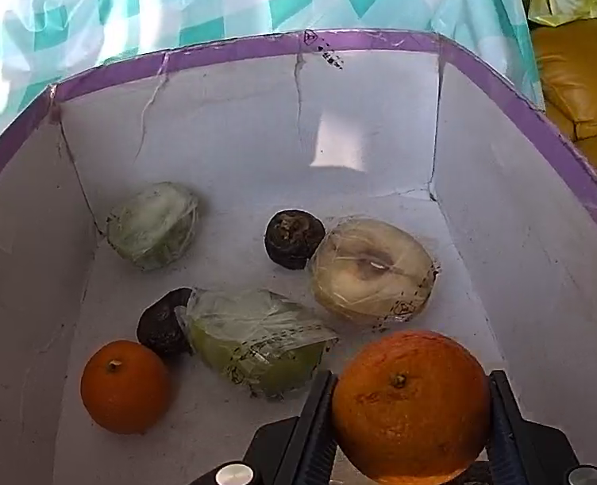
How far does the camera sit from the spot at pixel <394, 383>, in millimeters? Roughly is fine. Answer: Somewhere near 96 millimetres.
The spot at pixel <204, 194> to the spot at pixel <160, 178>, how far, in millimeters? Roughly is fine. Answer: 32 millimetres
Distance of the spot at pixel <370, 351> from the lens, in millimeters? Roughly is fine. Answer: The spot at pixel <370, 351> sits about 107 millimetres away.
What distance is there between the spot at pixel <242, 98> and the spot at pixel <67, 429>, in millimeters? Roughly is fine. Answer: About 212 millimetres apart.
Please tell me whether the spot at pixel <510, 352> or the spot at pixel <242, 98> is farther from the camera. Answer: The spot at pixel <242, 98> is more distant.
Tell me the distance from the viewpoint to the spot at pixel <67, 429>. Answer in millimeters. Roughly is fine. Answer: Depth: 225 millimetres.
